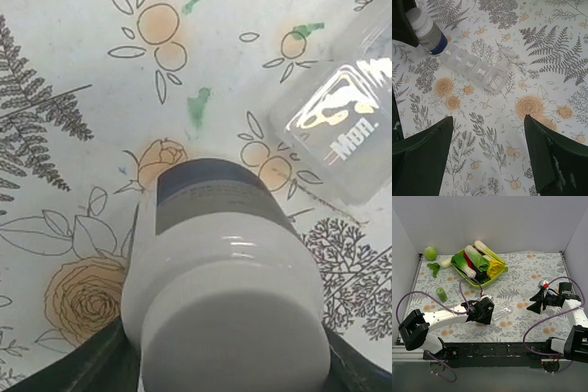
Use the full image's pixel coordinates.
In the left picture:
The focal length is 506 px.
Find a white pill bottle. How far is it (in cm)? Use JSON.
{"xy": [226, 329], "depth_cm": 10.1}
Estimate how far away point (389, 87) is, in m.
0.146
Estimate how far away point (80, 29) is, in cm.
15.0
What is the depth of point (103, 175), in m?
0.169
